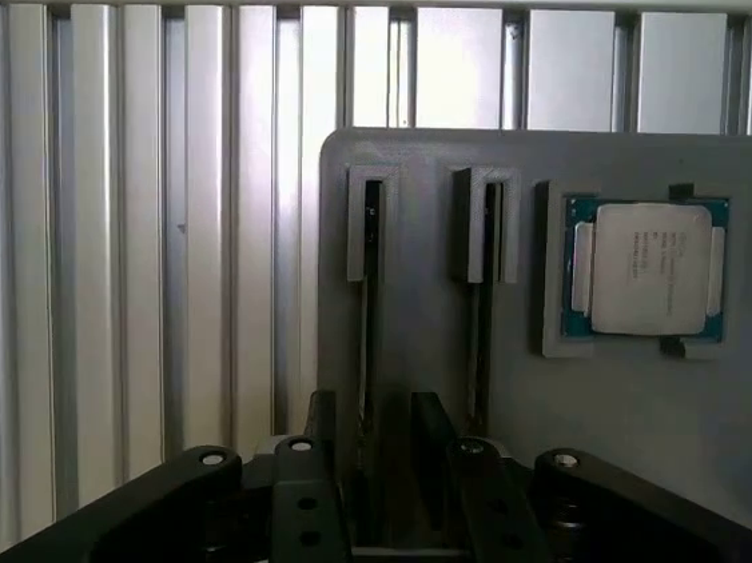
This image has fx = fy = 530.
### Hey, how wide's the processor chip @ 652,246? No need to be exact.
about 0.04 m

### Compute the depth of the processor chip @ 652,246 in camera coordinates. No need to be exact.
about 0.17 m

